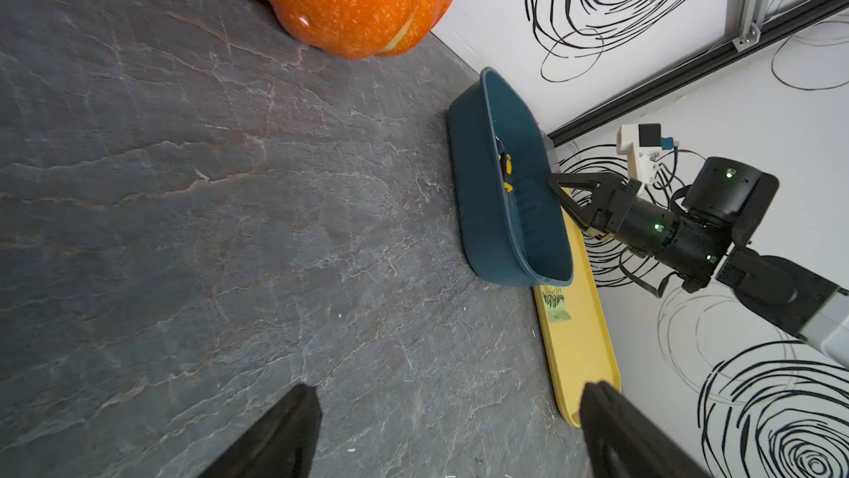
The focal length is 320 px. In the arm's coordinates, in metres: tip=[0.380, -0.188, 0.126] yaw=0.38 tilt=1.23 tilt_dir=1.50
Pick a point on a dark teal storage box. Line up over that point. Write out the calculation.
Dark teal storage box: pixel (521, 209)
Where the gripper would land: (263, 407)
Offset right in the picture ≈ 0.287 m
Offset up in the picture ≈ 0.238 m
Picture right, in the arm's axes = (cos(yaw), sin(yaw)) = (cos(0.38), sin(0.38)) = (0.929, 0.371)
Picture up, in the arm's axes = (-sin(yaw), cos(yaw)) = (-0.371, 0.929)
Move = offset right · picture right + offset up · picture up = 0.287 · (0.929, 0.371) + 0.238 · (-0.371, 0.929) = (0.178, 0.328) m
New position = tip + move = (0.380, -0.188) + (0.178, 0.328) = (0.558, 0.140) m
Distance to move = √(0.178² + 0.328²) = 0.373 m
Lined up already (within 0.02 m)? 0.373 ≥ 0.02, so no
